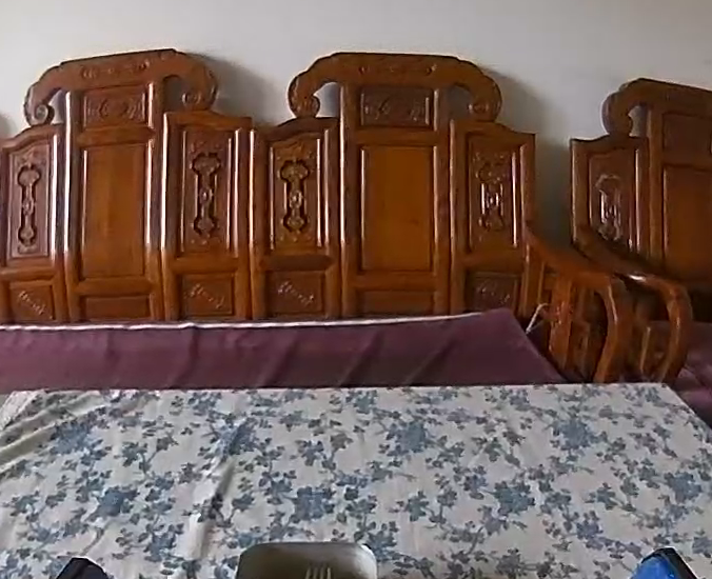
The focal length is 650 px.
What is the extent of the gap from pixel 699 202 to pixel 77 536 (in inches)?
65.04

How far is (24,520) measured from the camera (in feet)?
2.063

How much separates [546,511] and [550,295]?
31.86 inches

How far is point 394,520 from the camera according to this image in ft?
2.161

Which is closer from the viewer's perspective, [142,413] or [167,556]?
[167,556]

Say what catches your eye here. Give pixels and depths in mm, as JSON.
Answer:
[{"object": "blue-flowered tablecloth", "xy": [479, 505], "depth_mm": 682}, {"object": "carved wooden sofa", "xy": [218, 250], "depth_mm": 1559}]

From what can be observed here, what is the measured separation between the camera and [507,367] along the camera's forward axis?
4.200 feet

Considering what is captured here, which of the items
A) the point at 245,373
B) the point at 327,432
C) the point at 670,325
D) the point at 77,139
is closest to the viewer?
the point at 327,432

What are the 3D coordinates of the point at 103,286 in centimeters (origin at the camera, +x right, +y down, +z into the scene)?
(-63.6, -1.9, 155.5)

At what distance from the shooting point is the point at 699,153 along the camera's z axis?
1.572m

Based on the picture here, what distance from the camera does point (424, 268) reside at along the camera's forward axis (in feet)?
5.184

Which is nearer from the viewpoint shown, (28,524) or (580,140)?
(28,524)

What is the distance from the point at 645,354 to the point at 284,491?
80.3 cm

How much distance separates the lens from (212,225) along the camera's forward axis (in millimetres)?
1557

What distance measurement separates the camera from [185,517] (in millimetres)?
656

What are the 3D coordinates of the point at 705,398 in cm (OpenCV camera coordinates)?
(66.9, 19.2, 110.1)

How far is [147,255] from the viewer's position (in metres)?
1.554

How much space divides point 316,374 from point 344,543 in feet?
2.295
